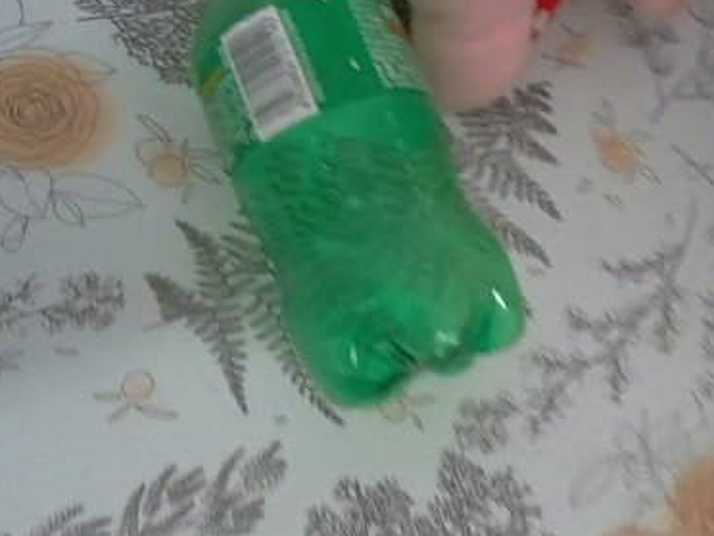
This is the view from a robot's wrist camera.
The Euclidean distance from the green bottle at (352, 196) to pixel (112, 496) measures 10.4 centimeters.
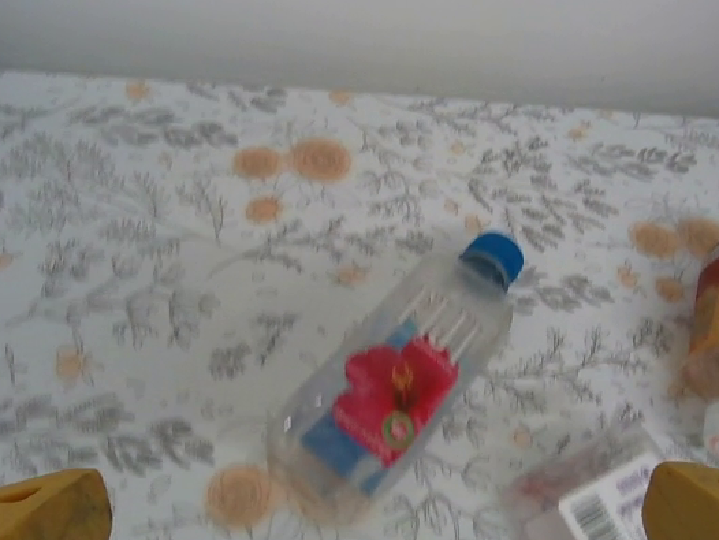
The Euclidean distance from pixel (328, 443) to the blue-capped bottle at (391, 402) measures 2.8 centimeters.
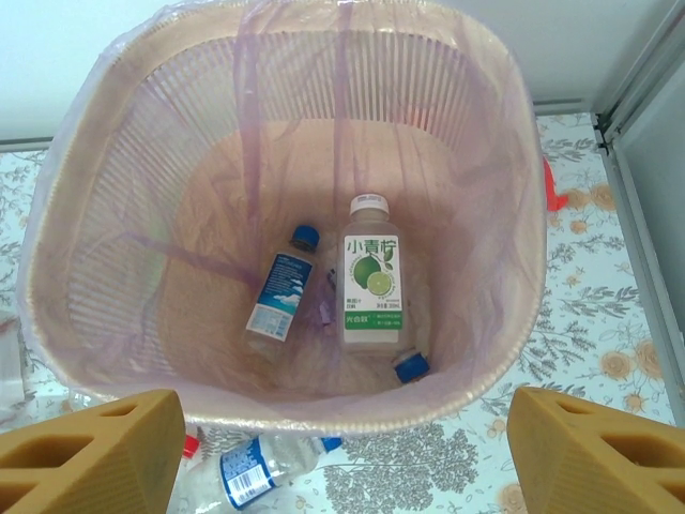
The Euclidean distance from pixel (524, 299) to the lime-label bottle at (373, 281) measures 22.4 centimeters.
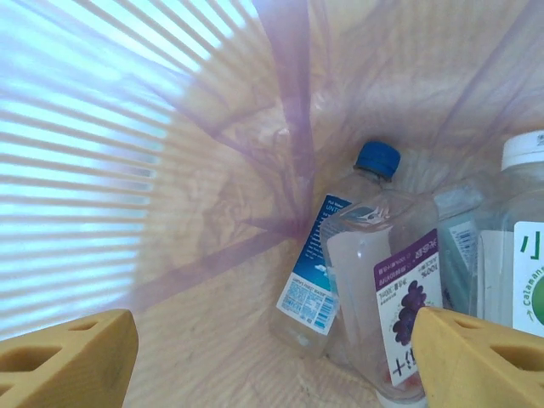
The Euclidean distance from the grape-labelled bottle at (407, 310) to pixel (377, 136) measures 12.0 centimeters.
